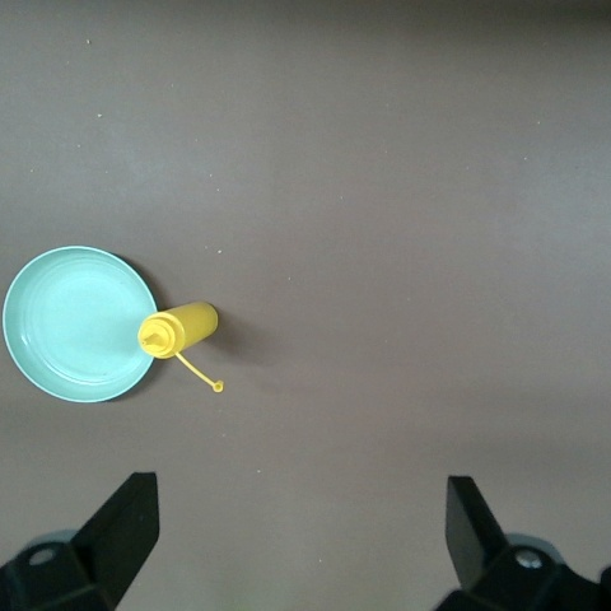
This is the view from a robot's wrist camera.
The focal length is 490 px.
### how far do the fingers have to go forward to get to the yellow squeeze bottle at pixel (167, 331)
32.4 centimeters

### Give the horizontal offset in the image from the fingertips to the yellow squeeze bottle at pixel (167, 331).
left by 15.5 centimeters

